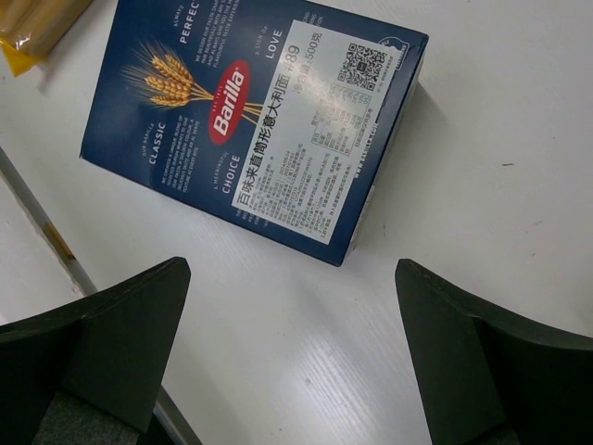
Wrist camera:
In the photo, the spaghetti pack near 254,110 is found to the left of the gripper.
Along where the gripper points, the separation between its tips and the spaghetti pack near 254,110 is 4in.
